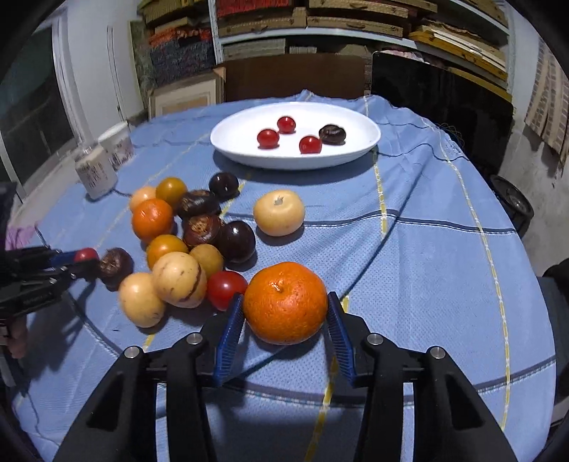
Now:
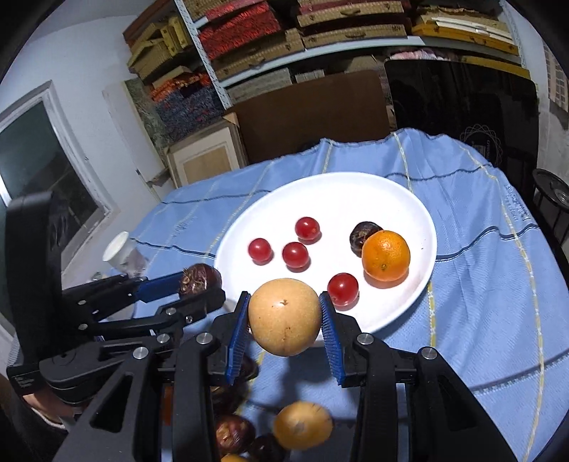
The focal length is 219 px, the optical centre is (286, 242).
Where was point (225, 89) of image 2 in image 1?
[222, 45]
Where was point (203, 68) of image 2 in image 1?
[206, 24]
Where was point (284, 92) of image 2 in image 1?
[275, 58]
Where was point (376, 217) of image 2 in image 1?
hidden
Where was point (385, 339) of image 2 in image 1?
[341, 181]
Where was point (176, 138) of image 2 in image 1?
[162, 83]
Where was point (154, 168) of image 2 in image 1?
[134, 108]
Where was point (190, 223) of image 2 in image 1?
[178, 130]
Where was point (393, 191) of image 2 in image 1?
[353, 116]
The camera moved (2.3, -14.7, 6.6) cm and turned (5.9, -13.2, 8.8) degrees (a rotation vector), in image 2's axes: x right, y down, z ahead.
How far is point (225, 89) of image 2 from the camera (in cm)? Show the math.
Match in image 1: (222, 45)
Lens distortion: too large to triangulate
Estimated depth ≈ 104.8 cm
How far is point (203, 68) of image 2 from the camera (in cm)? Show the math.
Match in image 1: (206, 24)
Lens distortion: too large to triangulate
Estimated depth ≈ 129.3 cm
